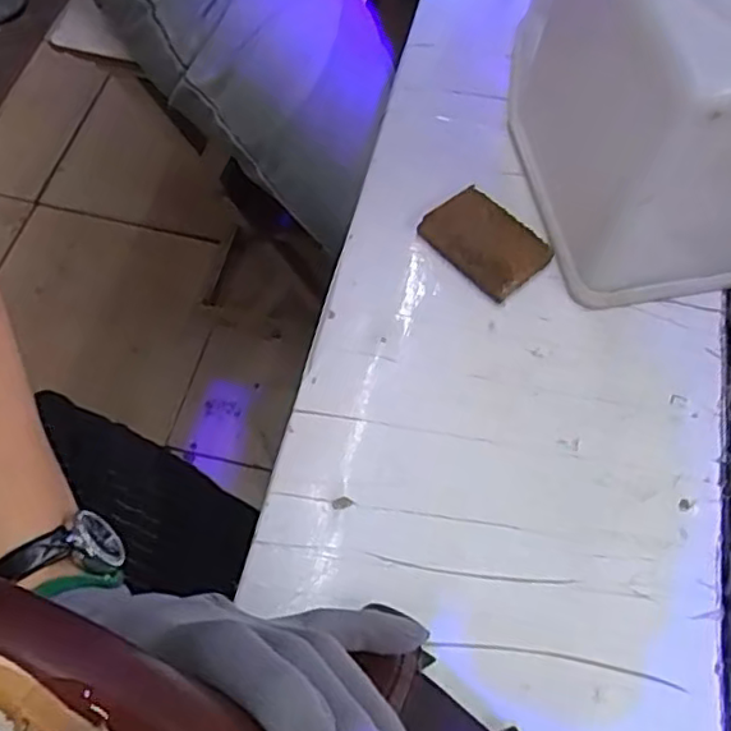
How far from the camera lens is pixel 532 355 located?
403mm

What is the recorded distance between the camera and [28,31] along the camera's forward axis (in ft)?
5.696

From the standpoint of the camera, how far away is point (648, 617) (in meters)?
0.345

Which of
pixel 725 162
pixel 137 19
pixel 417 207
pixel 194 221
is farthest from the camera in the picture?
pixel 194 221

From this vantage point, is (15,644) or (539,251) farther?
(539,251)

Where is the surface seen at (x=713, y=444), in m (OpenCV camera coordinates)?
(0.190, 0.043, 0.381)

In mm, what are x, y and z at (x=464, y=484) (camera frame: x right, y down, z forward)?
(52, 62, 373)

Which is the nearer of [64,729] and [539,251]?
[64,729]

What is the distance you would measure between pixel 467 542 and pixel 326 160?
39.3 centimetres

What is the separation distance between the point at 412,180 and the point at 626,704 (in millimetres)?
316

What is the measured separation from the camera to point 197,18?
2.082 feet

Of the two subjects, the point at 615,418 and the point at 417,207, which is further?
the point at 417,207

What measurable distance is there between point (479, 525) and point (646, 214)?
0.589 feet

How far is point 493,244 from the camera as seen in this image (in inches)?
16.61

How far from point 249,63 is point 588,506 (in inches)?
18.92

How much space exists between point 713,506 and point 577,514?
2.94 inches

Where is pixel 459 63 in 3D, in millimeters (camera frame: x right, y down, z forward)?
(69, -219, 511)

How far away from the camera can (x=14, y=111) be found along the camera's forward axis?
1.426 metres

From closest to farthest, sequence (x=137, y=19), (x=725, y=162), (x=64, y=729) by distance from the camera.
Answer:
1. (x=64, y=729)
2. (x=725, y=162)
3. (x=137, y=19)

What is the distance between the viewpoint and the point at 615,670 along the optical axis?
0.335 metres

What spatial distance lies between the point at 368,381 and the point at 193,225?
3.532 feet

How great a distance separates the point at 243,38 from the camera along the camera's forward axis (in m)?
0.635

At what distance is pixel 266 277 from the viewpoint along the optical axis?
51.97 inches
